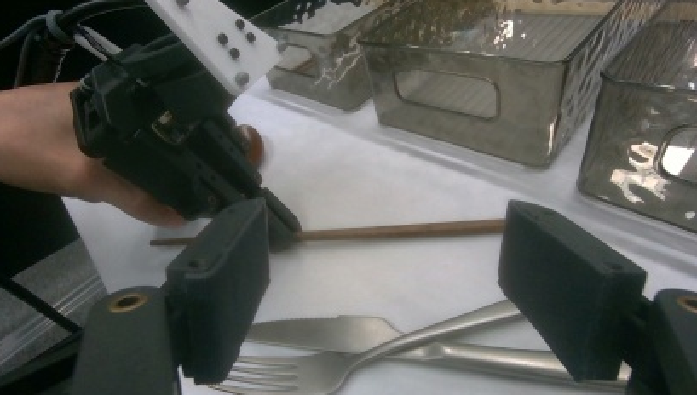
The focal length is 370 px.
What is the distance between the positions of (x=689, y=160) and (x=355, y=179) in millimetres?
192

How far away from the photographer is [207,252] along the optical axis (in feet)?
0.232

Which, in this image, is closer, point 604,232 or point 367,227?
point 604,232

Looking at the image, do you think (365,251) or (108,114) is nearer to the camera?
(108,114)

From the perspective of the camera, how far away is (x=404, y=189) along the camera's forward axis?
265 mm

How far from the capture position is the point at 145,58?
0.516ft

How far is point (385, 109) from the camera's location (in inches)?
12.32

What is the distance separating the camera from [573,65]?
20.7 centimetres

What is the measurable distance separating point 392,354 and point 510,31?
1.246 ft

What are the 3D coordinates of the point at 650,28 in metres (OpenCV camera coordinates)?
(0.166, -0.093, 0.202)

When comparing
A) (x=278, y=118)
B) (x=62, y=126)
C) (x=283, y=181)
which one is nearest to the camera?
(x=62, y=126)

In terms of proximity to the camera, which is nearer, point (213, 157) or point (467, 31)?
point (213, 157)

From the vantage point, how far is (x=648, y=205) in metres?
0.194

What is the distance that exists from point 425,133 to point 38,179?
0.822 feet

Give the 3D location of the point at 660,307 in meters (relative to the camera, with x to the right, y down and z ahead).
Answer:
(0.053, 0.019, 0.062)

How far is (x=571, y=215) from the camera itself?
8.50 inches

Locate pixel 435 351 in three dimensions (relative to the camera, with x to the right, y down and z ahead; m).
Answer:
(0.041, 0.072, 0.173)

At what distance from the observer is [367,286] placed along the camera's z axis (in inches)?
8.46

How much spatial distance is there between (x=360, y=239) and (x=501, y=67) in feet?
0.441

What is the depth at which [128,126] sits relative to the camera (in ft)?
0.542

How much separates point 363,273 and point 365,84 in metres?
0.203

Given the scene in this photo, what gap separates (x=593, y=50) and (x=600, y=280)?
0.712 feet

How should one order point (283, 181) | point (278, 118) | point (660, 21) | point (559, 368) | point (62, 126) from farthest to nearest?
point (278, 118) > point (283, 181) > point (660, 21) > point (62, 126) > point (559, 368)
